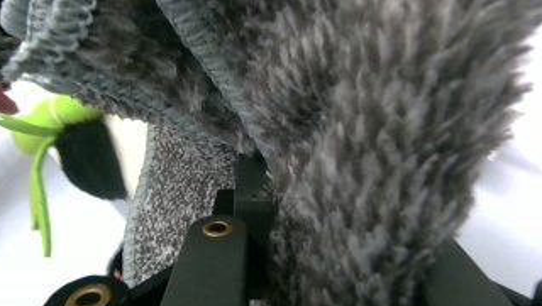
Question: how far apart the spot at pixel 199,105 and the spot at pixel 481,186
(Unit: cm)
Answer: ~13.2 cm

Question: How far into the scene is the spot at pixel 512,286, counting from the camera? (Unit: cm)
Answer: ~14.6 cm

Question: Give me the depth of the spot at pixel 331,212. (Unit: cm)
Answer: ~6.7 cm

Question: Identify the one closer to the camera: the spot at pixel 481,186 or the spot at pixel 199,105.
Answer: the spot at pixel 199,105

